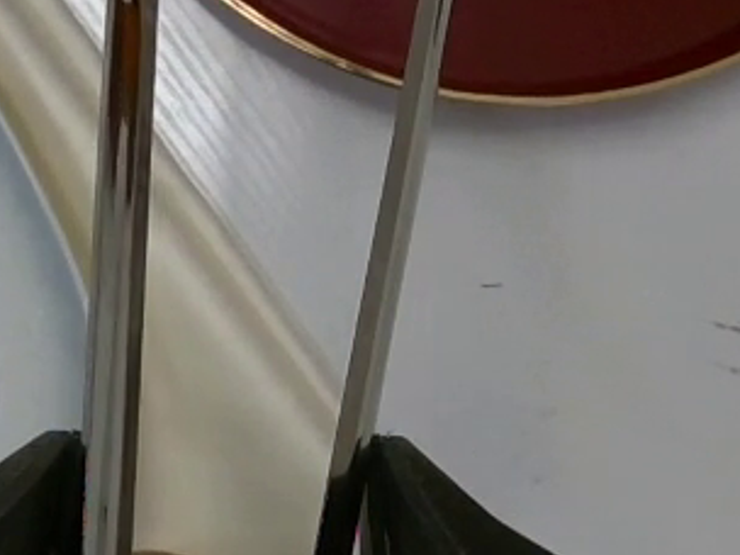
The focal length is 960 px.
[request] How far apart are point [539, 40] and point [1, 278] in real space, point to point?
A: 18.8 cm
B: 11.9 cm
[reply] A
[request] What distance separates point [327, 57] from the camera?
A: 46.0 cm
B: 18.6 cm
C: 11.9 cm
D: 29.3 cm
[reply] D
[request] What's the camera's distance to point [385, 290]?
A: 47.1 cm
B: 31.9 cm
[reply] B
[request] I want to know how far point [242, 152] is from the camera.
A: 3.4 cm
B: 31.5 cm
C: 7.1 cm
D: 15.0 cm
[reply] B
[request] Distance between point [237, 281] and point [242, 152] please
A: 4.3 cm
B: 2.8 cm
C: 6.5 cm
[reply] A
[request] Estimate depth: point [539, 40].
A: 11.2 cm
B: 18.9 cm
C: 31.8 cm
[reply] C
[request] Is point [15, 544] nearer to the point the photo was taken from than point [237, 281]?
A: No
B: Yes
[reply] B
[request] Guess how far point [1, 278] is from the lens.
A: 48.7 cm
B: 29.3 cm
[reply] B
